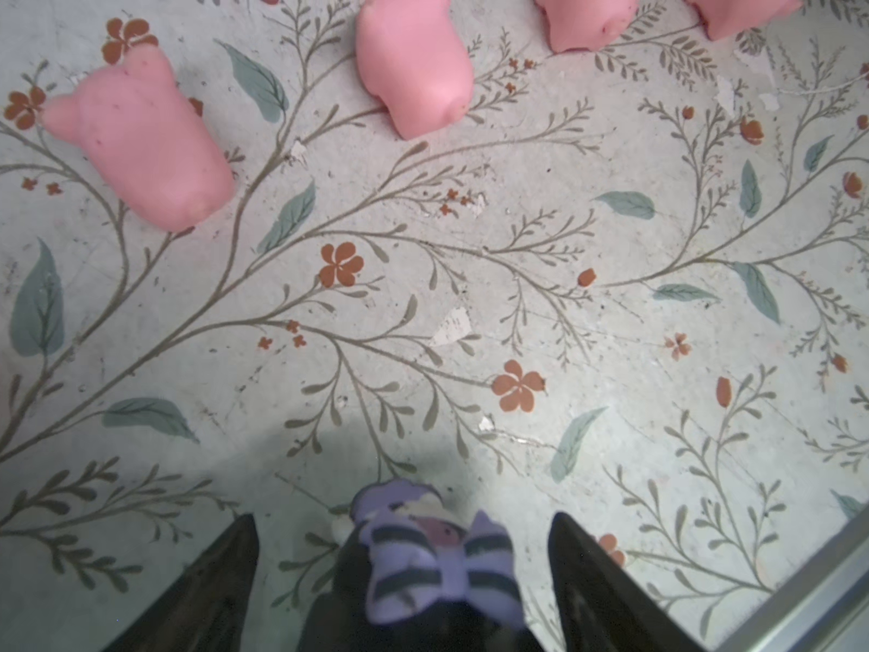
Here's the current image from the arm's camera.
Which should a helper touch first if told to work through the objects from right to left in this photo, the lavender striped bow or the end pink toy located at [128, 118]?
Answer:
the lavender striped bow
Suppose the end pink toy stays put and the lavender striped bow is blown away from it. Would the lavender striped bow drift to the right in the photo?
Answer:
yes
